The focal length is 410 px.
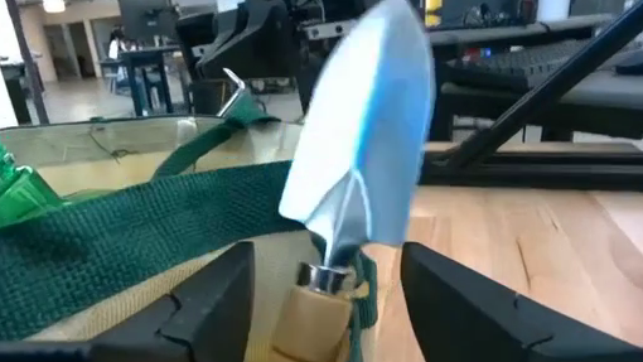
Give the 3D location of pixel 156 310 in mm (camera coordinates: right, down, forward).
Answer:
(-27, 21, 65)

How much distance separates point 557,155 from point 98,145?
0.438 m

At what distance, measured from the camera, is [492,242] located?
1.100ft

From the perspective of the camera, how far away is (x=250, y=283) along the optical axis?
9.4cm

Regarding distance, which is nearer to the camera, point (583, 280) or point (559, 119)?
point (583, 280)

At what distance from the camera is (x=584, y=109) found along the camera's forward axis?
0.536 metres

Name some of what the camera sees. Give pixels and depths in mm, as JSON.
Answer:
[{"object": "trowel", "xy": [362, 146], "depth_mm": 97}]

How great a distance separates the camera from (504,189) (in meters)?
0.417

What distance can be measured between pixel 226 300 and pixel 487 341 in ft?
0.151

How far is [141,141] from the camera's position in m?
0.186

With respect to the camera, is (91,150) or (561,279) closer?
(91,150)

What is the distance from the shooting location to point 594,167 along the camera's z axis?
0.403m

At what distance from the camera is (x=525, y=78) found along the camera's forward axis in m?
0.559

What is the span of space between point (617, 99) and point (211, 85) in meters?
0.484

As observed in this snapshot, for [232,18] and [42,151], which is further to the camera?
[232,18]

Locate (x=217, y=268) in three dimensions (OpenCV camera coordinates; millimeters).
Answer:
(-22, 18, 85)

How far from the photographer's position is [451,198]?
40.9cm
